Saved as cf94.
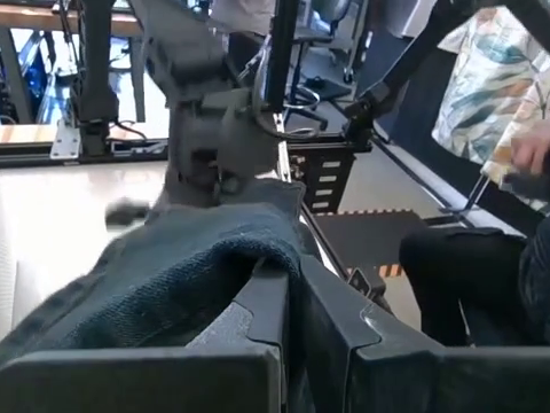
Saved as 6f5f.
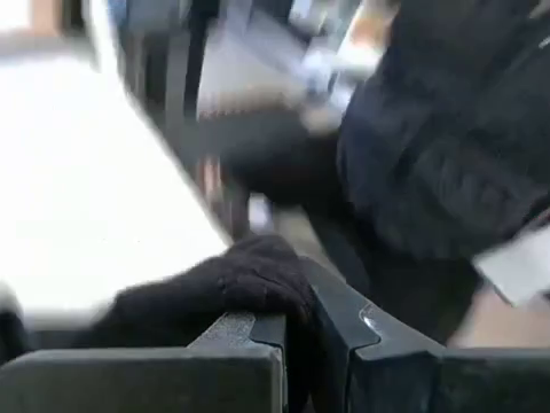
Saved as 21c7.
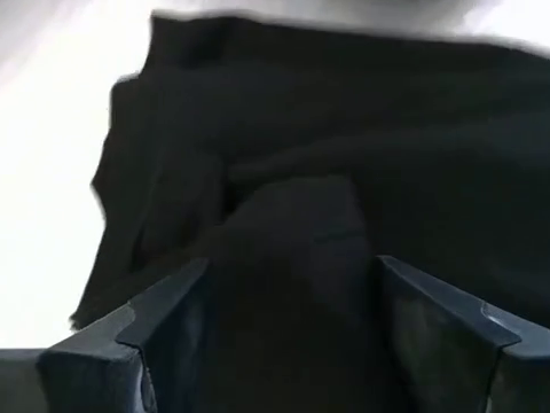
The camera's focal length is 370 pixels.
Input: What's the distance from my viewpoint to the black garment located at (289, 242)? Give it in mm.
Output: 110 mm
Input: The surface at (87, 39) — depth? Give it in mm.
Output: 208 mm
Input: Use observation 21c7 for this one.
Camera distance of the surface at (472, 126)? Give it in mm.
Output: 139 mm
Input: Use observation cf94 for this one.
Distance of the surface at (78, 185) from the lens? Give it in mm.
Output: 663 mm
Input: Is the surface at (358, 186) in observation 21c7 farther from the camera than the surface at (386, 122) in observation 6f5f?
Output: no
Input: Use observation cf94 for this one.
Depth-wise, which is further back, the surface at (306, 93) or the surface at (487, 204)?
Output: the surface at (306, 93)
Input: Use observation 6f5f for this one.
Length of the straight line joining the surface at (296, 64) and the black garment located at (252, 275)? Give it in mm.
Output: 2634 mm
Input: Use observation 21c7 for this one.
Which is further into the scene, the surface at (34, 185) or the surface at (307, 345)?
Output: the surface at (34, 185)
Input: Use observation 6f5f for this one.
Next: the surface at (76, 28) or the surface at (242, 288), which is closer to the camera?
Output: the surface at (242, 288)
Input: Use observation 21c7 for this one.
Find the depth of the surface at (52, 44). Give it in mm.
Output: 211 mm
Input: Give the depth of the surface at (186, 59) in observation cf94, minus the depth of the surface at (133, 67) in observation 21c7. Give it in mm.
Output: 152 mm
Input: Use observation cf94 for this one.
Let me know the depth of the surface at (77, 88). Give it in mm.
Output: 643 mm
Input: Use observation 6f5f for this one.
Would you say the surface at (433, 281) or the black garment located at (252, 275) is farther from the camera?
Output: the surface at (433, 281)
